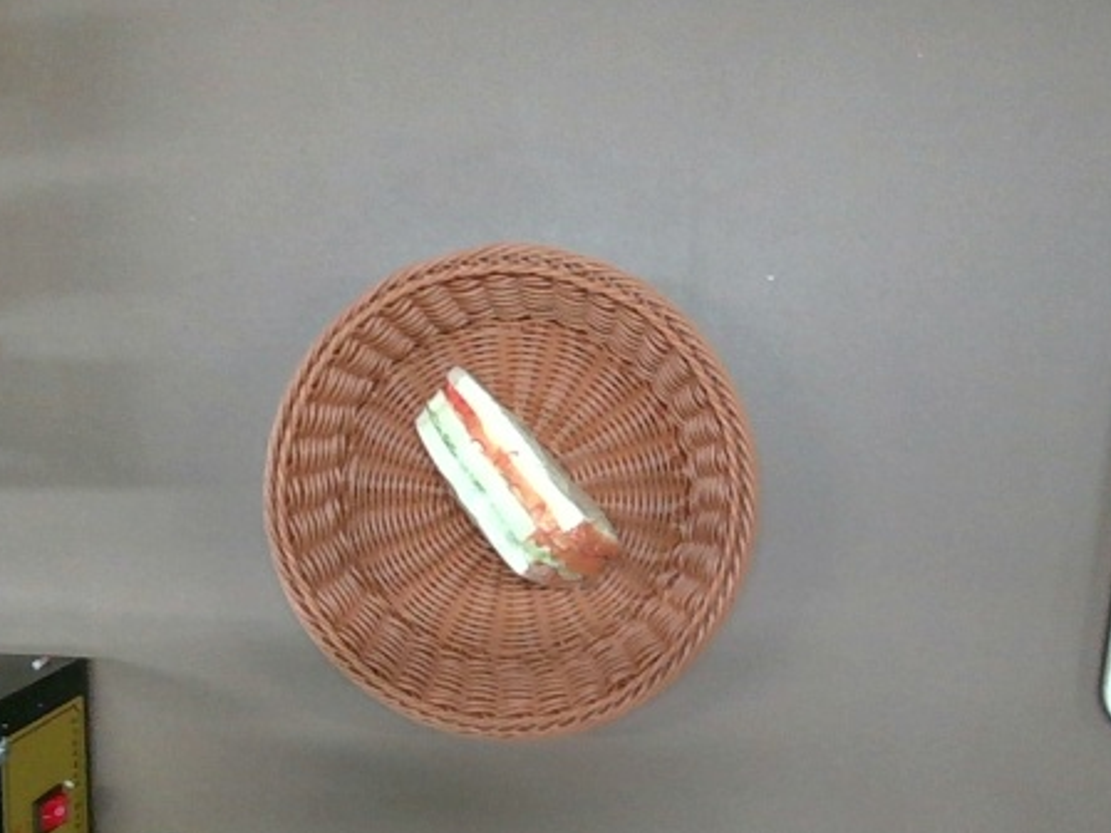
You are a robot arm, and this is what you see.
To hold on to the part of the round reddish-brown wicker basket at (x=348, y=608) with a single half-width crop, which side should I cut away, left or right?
right

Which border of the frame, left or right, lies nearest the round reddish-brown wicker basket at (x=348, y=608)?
left

